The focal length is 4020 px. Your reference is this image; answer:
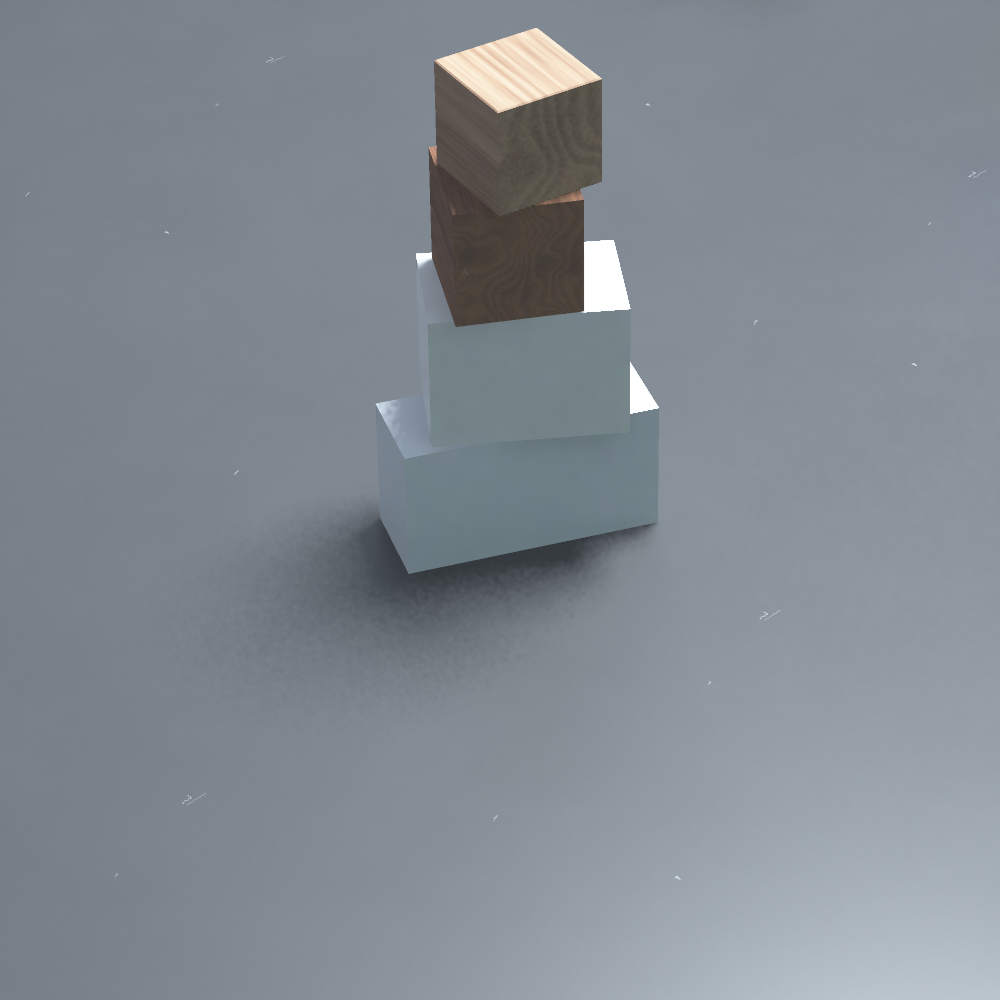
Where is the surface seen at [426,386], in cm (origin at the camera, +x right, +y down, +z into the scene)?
(-2.5, -3.8, 134.7)

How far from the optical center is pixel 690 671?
132.4 centimetres

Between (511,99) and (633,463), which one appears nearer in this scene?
(511,99)

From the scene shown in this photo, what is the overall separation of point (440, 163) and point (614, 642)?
0.169 metres

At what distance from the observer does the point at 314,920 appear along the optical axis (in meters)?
1.229

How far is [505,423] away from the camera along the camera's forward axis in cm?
134.3

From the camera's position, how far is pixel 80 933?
122.5 cm

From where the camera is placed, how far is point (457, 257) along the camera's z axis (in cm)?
129.9

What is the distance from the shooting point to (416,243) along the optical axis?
153.7cm

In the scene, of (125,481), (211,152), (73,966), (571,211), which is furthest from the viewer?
(211,152)

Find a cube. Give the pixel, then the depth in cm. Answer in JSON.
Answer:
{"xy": [505, 254], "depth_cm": 130.2}

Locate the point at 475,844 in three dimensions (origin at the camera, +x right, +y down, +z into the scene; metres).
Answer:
(-0.008, 0.108, 1.256)

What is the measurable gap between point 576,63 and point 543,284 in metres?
0.074

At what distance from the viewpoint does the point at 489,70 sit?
1.285m

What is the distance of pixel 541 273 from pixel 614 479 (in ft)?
0.317

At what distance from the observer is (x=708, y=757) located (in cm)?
128.8

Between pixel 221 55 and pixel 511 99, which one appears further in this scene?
pixel 221 55

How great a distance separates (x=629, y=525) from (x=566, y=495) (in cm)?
2.9
